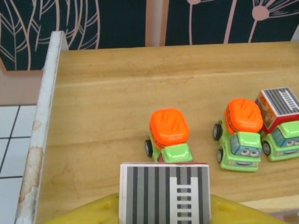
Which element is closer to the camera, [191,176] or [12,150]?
[191,176]

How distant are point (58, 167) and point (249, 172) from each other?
0.482ft

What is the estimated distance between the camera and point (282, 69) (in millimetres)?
287

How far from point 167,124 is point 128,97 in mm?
76

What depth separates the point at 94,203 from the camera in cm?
8.4

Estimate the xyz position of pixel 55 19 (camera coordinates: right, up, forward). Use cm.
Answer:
(-18.0, 17.7, 50.9)

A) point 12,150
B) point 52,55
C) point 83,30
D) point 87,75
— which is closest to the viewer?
point 52,55

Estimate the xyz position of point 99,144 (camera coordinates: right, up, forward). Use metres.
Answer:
(-0.040, -0.026, 0.217)

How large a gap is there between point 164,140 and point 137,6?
392 mm

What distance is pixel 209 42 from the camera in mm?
581

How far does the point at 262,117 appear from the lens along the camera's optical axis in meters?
0.21

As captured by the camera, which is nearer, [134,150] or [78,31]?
[134,150]

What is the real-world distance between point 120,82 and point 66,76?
5.5 cm

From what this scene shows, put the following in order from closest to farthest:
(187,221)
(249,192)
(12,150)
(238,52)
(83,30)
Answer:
(187,221)
(249,192)
(238,52)
(83,30)
(12,150)

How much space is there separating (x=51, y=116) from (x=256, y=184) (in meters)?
0.18

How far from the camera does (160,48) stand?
30.2cm

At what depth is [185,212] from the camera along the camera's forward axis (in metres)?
0.07

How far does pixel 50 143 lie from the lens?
21.5 centimetres

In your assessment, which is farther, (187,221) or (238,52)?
(238,52)

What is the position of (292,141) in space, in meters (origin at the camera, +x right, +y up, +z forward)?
(0.109, -0.023, 0.198)

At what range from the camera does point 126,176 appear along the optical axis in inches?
2.96

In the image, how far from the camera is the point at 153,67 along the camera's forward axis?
0.28 metres

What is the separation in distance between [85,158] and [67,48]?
5.63 inches
